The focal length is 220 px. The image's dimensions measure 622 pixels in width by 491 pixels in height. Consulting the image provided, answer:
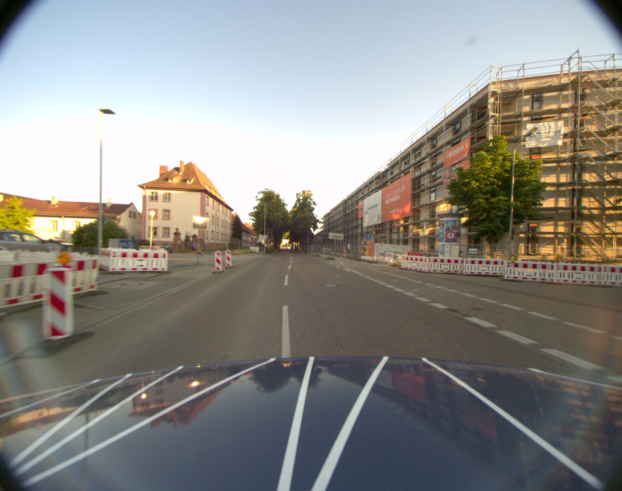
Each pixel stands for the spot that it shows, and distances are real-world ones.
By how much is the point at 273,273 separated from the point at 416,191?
79.3ft

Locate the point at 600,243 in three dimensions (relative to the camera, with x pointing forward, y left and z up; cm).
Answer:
(1797, -2374, 32)

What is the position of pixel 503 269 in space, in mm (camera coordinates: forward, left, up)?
(13340, -11676, -1293)

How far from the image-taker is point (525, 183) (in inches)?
556

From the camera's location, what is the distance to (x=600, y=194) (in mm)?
17973

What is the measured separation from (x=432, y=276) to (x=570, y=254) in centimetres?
1463

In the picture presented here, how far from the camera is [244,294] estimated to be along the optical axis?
24.6 feet

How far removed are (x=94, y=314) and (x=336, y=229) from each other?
75009 millimetres

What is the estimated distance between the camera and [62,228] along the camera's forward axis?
3851cm

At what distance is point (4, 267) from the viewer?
6286 millimetres

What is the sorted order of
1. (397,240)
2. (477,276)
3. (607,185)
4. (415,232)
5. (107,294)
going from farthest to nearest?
(397,240) → (415,232) → (607,185) → (477,276) → (107,294)

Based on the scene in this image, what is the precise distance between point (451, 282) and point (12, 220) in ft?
186

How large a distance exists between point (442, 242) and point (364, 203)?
32.7 meters

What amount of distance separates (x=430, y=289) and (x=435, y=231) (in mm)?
20831

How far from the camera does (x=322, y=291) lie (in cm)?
818

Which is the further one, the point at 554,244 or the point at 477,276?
the point at 554,244

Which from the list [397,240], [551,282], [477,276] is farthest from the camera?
[397,240]

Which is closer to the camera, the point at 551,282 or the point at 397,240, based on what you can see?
the point at 551,282

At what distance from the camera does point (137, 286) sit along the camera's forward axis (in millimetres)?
8188

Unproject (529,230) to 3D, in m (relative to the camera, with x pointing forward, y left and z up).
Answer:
(18.99, -18.93, 1.49)

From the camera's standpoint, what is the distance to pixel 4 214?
31958mm

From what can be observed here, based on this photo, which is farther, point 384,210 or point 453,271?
point 384,210

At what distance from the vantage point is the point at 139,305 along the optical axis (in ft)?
20.1
